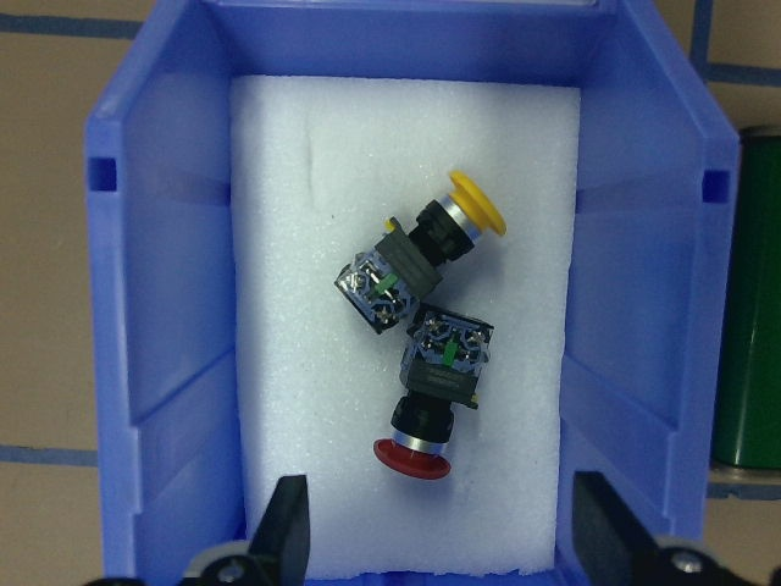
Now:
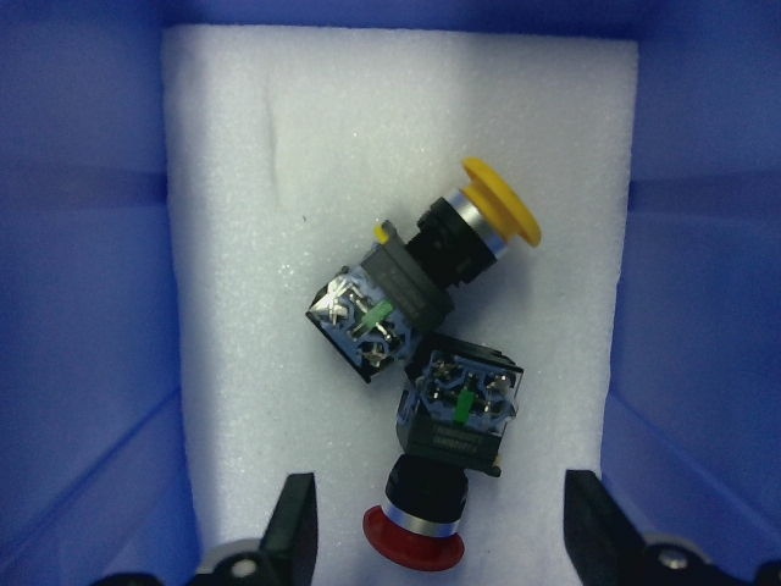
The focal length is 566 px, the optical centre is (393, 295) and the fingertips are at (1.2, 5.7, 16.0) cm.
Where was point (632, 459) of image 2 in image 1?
[585, 404]
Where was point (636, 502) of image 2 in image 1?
[589, 437]
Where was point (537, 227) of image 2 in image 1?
[502, 221]
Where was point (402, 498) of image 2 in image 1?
[404, 425]
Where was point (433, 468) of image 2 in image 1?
[428, 401]
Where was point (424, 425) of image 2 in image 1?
[420, 367]
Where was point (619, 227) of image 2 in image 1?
[569, 225]
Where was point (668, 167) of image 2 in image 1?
[598, 179]
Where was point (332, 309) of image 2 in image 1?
[353, 280]
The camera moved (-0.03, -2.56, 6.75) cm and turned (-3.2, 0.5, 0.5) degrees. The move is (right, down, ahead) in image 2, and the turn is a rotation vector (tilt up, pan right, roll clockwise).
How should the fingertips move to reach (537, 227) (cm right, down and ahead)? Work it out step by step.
Same point in image 1: (502, 221)
Lens distortion: small
Without the rotation = (502, 221) rotated by (3.2, -0.5, -0.5) degrees = (497, 188)
Disparity in x = 497 - 537 = -40 px
Pixels from centre = 497 - 393 = 104 px
Depth = (focal length * move right - pixels from centre * move ahead) / disparity = (566 * (-0.03) - 104 * 6.75) / (-40) = (-16.98 - 702) / (-40) = -718.98 / (-40) = 18.0 cm
Right of the camera = (x - centre x) * depth / focal length = (537 - 393) * 18.0 / 566 = 4.6 cm
Down from the camera = (y - centre y) * depth / focal length = (227 - 295) * 18.0 / 566 = -2.2 cm
Offset = (right, down, depth) - fingertips = (4.6, -2.2, 18.0) - (1.2, 5.7, 16.0) = (3.4, -7.9, 2.0) cm
Would the fingertips close on that exact spot? no
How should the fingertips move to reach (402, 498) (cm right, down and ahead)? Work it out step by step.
Same point in image 1: (404, 425)
Lens distortion: small
Without the rotation = (404, 425) rotated by (3.2, -0.5, -0.5) degrees = (400, 392)
Disparity in y = 392 - 498 = -106 px
Pixels from centre = 392 - 295 = 97 px
Depth = (focal length * move down - pixels from centre * move ahead) / disparity = (566 * (-2.56) - 97 * 6.75) / (-106) = (-1448.96 - 654.75) / (-106) = -2103.71 / (-106) = 19.8 cm
Right of the camera = (x - centre x) * depth / focal length = (402 - 393) * 19.8 / 566 = 0.3 cm
Down from the camera = (y - centre y) * depth / focal length = (498 - 295) * 19.8 / 566 = 7.1 cm
Offset = (right, down, depth) - fingertips = (0.3, 7.1, 19.8) - (1.2, 5.7, 16.0) = (-0.9, 1.4, 3.8) cm
Would the fingertips close on that exact spot? no
